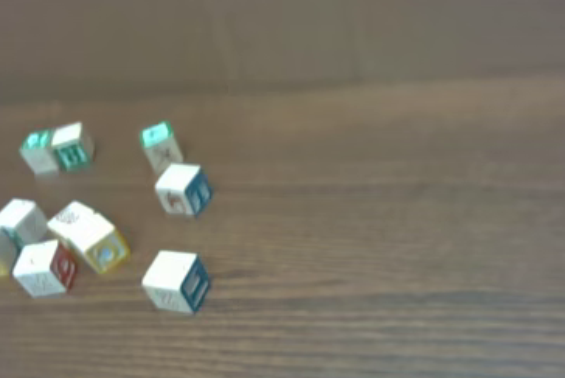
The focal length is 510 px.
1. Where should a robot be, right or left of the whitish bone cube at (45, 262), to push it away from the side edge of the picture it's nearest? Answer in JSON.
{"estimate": "left"}
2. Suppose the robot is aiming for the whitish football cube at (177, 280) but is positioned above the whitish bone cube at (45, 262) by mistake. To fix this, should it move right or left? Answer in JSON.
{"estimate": "right"}
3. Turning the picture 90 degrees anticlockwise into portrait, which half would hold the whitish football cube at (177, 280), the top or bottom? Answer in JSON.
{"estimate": "bottom"}
